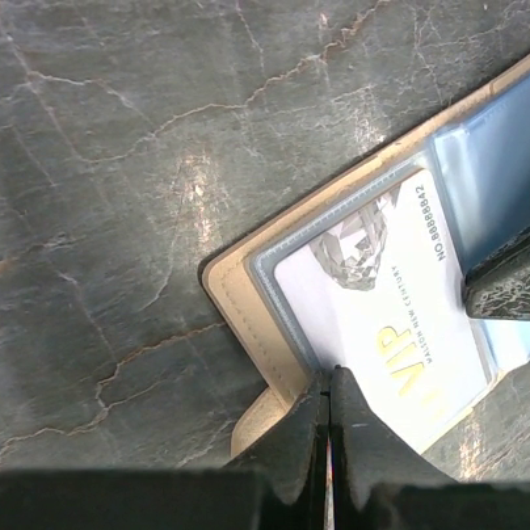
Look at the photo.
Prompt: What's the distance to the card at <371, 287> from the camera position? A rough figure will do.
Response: 15 cm

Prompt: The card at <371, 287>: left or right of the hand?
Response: Right

